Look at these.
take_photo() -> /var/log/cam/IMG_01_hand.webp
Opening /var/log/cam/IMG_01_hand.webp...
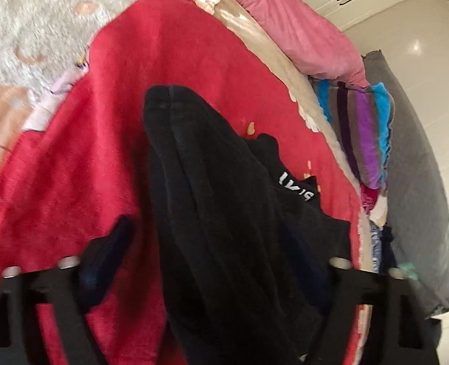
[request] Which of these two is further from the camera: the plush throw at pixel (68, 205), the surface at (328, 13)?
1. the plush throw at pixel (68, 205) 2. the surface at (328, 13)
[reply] 2.
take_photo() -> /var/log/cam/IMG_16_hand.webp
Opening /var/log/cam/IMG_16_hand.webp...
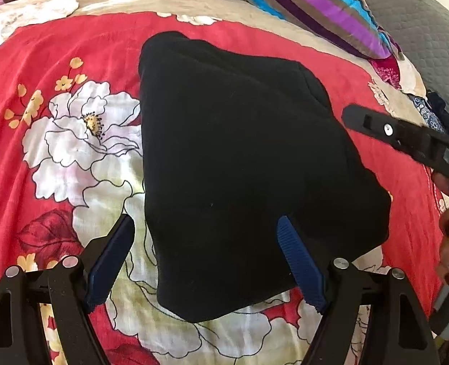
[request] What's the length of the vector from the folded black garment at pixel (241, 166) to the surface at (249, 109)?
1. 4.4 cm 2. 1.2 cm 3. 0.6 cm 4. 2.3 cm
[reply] 1.
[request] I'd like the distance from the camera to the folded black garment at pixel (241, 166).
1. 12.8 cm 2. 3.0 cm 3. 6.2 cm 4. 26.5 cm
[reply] 1.
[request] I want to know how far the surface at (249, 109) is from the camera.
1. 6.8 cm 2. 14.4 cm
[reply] 2.
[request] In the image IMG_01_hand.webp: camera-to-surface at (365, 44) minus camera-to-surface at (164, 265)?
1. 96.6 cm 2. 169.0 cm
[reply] 2.
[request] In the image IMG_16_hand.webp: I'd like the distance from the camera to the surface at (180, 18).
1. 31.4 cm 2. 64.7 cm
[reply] 1.
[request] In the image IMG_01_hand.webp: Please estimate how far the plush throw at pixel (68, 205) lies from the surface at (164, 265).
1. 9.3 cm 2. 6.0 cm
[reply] 2.
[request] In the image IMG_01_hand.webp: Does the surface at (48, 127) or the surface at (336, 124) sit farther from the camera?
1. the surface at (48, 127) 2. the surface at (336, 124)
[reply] 2.
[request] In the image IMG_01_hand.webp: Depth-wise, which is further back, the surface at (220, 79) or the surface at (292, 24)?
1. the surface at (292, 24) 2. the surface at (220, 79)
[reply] 1.
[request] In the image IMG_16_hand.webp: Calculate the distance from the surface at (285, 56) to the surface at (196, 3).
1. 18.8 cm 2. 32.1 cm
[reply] 2.
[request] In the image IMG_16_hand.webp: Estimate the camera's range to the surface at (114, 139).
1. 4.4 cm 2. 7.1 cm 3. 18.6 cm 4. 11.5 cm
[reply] 3.
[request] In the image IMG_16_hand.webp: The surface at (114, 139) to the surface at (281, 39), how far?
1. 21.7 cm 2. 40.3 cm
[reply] 2.
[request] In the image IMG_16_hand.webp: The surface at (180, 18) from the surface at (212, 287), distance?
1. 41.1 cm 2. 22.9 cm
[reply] 1.
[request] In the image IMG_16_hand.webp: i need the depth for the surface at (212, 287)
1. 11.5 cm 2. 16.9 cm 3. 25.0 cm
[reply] 1.
